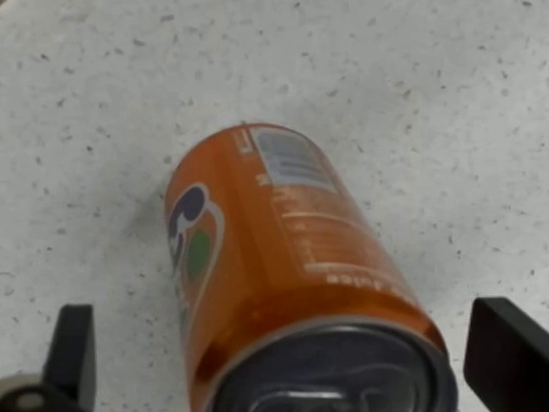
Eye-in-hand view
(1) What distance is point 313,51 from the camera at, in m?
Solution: About 0.219 metres.
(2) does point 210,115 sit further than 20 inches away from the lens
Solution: No.
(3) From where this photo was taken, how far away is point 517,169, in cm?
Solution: About 25.3 centimetres.
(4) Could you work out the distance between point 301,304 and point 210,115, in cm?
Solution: About 9.8 centimetres.
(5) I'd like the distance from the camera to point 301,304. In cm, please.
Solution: About 13.9 centimetres.
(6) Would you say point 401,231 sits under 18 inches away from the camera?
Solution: Yes.
